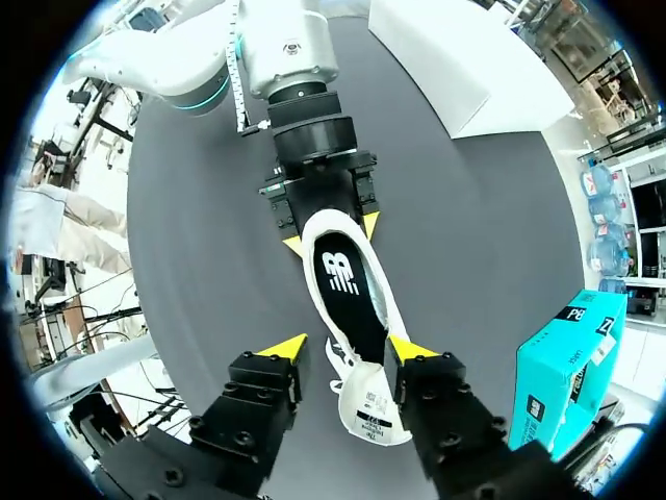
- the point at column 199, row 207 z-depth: 29.7 centimeters.
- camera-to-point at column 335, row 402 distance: 29.4 centimeters.
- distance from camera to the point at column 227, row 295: 29.4 centimeters.
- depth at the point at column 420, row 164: 30.0 centimeters.
